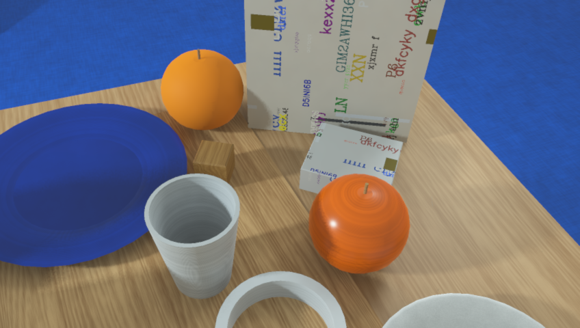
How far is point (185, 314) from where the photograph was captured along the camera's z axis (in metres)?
0.392

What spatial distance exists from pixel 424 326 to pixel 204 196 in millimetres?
190

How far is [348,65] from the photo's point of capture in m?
0.472

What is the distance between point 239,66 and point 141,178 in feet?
0.671

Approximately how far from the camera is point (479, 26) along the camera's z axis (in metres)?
1.879

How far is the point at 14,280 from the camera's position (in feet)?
1.336

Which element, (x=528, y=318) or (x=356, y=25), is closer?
(x=528, y=318)

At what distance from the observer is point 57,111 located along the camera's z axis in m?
0.527

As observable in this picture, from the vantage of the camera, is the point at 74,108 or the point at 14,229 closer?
the point at 14,229

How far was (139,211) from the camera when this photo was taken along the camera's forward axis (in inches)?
17.55

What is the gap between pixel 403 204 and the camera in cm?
39.6

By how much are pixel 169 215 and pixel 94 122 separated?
19.2 cm

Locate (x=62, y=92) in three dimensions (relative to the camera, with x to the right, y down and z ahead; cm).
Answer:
(-67.9, -21.3, 153.6)

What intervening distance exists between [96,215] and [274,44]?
0.219 meters

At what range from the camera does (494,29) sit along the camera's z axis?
1.873 m

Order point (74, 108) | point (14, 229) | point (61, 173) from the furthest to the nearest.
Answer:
point (74, 108) > point (61, 173) > point (14, 229)

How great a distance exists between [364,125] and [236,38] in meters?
1.334

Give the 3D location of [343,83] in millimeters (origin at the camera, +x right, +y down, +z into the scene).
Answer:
(50, -76, 487)

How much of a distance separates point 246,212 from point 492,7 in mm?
1842

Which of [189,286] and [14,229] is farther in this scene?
[14,229]

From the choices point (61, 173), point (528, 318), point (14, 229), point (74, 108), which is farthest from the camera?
point (74, 108)

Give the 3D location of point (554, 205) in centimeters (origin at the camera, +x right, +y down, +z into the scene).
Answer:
(66.6, 10.4, 129.5)

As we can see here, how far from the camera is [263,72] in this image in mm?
487
